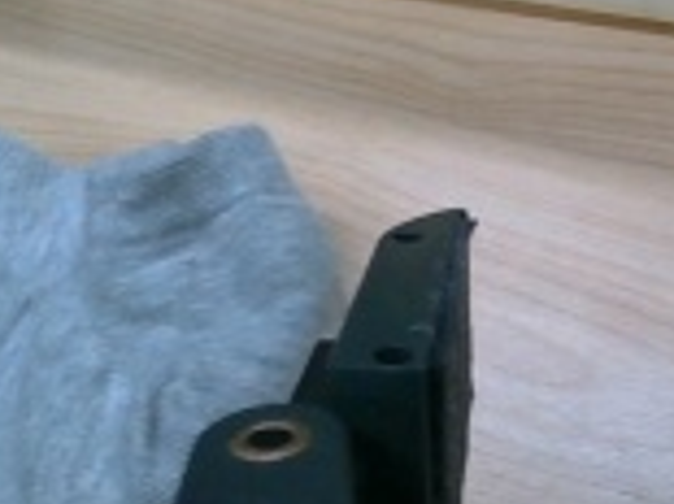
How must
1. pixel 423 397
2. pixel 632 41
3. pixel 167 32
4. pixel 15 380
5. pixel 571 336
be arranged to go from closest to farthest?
pixel 423 397 < pixel 571 336 < pixel 15 380 < pixel 632 41 < pixel 167 32

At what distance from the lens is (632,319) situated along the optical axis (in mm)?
153

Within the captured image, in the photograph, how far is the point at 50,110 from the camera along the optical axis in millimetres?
246

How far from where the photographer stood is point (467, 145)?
193 millimetres

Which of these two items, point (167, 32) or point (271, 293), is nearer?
point (271, 293)

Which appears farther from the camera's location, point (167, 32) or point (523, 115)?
point (167, 32)

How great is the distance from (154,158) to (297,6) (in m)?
0.072

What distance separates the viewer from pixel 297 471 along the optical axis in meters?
0.068

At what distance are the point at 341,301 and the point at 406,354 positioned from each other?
9.7 cm

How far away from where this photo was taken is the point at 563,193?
0.579 ft

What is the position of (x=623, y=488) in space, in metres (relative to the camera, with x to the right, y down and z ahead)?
(0.042, 0.035, 0.134)

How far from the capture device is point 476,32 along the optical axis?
8.51 inches

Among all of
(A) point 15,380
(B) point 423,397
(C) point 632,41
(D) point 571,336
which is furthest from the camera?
(C) point 632,41

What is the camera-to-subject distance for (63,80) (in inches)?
10.00

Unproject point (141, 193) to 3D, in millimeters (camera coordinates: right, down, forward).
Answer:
(-36, -11, 190)

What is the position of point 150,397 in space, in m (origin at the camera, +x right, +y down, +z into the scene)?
(-0.029, 0.024, 0.162)

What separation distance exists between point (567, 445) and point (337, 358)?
0.077 metres

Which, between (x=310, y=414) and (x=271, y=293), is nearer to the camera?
(x=310, y=414)

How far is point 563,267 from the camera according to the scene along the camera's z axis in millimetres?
165

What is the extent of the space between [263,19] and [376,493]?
18.7 centimetres

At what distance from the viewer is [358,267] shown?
0.591 ft

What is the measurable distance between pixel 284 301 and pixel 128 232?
38 millimetres
